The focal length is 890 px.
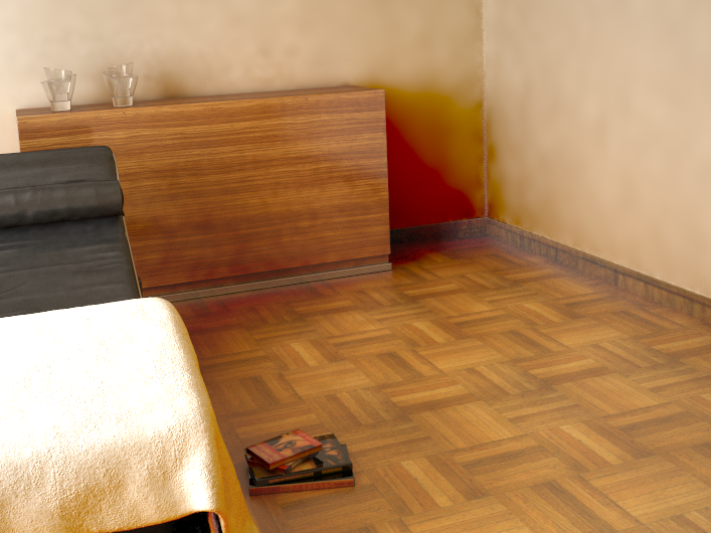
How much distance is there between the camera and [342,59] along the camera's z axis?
4542mm

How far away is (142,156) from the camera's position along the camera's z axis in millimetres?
3854

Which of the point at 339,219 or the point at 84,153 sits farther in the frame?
the point at 339,219

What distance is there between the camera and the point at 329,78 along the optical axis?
4540 millimetres

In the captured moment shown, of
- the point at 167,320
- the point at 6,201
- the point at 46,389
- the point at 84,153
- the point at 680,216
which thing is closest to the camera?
the point at 46,389

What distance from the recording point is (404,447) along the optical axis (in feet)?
8.69

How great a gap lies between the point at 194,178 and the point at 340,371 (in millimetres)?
1264

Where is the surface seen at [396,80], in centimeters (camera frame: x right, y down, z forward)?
(22, -99, 468)

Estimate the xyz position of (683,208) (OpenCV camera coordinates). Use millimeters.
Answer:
(1308, -234, 3582)

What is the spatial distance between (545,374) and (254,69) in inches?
85.9

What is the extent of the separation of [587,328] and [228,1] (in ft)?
7.49

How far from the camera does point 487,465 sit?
2.53 meters

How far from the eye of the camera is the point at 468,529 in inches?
87.9

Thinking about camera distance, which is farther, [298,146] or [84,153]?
[298,146]

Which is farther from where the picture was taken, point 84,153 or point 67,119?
point 67,119

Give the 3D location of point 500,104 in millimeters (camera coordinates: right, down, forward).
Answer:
(782, -875, 4752)

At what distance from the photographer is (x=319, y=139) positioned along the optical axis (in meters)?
4.13

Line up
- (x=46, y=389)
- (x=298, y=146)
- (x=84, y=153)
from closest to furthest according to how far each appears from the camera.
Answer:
(x=46, y=389)
(x=84, y=153)
(x=298, y=146)

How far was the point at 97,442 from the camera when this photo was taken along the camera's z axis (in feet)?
6.35

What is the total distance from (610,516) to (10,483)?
1.40 metres

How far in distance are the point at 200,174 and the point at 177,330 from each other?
1833 millimetres

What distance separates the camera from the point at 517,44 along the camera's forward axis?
4507mm

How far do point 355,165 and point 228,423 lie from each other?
1.75m
